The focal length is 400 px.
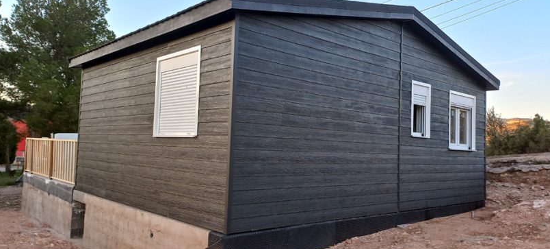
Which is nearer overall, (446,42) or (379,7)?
(379,7)

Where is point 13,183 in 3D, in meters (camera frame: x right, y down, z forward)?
(-12.69, 2.85, 19.57)

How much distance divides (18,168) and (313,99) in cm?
3006

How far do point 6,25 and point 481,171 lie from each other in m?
24.5

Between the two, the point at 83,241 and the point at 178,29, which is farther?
the point at 83,241

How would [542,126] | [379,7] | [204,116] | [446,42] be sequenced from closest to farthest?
[204,116]
[379,7]
[446,42]
[542,126]

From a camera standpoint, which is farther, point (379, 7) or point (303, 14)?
point (379, 7)

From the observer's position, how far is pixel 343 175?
5.71m

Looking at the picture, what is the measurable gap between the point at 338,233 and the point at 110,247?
404 centimetres

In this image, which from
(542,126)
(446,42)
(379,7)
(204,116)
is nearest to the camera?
(204,116)

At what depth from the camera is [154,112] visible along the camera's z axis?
19.6 feet

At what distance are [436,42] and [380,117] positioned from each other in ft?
7.16

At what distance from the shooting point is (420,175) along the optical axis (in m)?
7.03

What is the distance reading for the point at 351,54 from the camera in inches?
232

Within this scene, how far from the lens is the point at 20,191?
1666 cm

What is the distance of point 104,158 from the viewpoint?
742cm

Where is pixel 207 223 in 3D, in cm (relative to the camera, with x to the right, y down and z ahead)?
(-80, 118, 479)

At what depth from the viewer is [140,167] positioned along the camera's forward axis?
20.5ft

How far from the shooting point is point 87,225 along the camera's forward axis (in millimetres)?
7870

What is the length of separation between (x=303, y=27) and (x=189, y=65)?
1.59 metres

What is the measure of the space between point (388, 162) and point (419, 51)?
2172mm

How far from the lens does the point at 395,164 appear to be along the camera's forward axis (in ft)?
21.4

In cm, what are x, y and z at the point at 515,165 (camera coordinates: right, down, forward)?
(680, 116, 1129)
